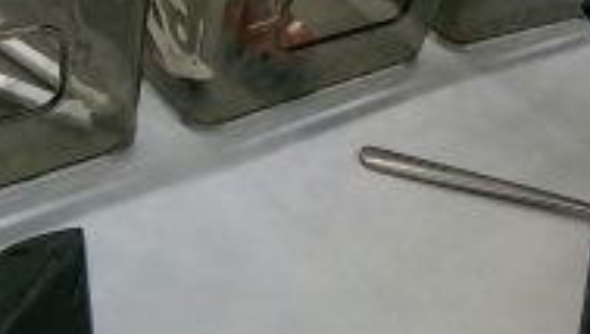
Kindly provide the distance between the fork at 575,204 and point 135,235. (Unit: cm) About 19.4cm
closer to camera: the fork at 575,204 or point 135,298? Point 135,298
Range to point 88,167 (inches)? About 9.9in
